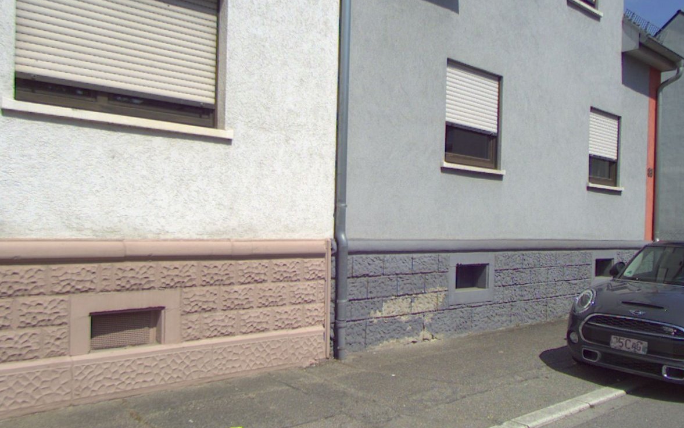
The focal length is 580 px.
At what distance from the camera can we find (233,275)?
5.31 m

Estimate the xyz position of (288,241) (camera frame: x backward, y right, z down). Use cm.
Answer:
(-570, -54, 27)

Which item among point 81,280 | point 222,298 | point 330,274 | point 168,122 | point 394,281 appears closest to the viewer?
point 81,280

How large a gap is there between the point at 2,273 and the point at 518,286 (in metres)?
6.78

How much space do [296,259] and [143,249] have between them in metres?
1.60

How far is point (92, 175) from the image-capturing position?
4518mm

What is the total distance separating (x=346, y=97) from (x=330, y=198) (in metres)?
1.04

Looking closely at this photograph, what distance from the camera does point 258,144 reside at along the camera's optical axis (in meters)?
5.57

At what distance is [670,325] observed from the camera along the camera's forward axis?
552 centimetres

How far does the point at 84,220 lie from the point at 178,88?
4.70 ft

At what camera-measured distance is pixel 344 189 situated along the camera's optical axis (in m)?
6.11

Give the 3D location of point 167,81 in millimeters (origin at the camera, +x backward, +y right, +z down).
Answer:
(-5100, -1555, -1133)

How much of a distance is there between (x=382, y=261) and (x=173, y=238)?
2.57 metres

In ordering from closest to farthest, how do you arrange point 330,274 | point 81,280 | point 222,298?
point 81,280
point 222,298
point 330,274

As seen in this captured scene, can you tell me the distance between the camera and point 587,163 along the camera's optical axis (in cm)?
1008

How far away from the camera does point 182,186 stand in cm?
504

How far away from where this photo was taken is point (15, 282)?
13.4ft

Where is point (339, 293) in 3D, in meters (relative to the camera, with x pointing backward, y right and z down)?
(-6.18, -0.04, 0.82)

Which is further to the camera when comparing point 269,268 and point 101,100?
point 269,268

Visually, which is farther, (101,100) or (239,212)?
(239,212)

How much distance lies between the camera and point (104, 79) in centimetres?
472

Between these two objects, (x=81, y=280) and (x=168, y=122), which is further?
(x=168, y=122)

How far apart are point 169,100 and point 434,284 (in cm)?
387
